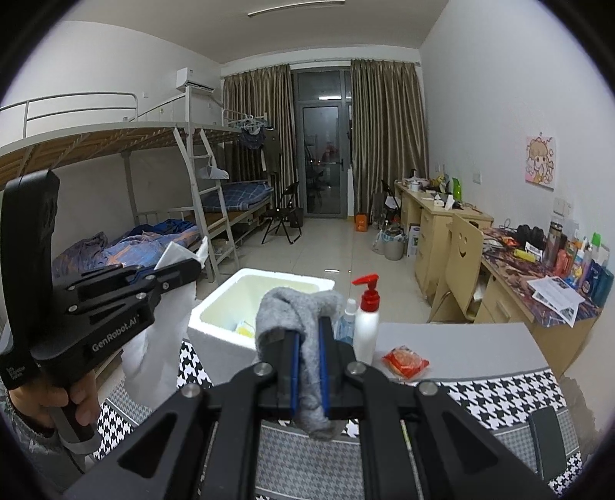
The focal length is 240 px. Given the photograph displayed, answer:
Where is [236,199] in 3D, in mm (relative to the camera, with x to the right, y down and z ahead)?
(-986, -870, 3110)

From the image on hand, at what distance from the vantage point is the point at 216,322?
344mm

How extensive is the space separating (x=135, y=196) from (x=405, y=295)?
115.32 inches

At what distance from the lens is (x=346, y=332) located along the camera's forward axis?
15.89 inches

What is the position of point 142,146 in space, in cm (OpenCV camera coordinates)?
(-174.0, -122.0, 180.6)

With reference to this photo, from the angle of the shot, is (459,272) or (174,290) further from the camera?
(459,272)

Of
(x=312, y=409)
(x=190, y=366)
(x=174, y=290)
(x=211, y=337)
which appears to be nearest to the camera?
(x=312, y=409)

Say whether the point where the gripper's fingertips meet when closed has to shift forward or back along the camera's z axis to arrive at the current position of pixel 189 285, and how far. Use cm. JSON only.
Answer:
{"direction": "forward", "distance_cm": 4.5}

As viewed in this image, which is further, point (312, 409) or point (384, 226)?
point (384, 226)

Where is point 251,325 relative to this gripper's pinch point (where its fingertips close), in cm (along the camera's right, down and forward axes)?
(-9.9, 7.4, 26.4)

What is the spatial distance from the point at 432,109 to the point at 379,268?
8.129 feet

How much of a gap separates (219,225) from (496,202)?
2.433 meters

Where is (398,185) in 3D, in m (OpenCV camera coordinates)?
(1.238, -1.053, 2.939)

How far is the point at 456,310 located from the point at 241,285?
5.110 ft

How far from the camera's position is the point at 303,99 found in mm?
3211

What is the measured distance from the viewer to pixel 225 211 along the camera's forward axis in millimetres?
2042

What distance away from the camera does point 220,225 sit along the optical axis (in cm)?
212.2

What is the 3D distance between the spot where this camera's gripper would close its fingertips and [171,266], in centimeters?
11.1

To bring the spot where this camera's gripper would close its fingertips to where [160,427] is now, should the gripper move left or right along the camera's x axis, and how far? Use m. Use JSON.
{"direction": "left", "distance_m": 0.045}

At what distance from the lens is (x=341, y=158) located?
354.7cm

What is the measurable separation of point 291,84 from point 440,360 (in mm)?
4108

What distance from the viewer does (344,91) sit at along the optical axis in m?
3.022

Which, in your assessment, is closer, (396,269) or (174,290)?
(174,290)

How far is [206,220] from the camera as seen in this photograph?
2.355 meters

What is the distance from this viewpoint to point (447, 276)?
1.200 m

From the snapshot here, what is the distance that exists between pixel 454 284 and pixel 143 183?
3.037 metres

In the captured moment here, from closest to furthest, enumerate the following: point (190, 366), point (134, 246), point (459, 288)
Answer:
1. point (190, 366)
2. point (459, 288)
3. point (134, 246)
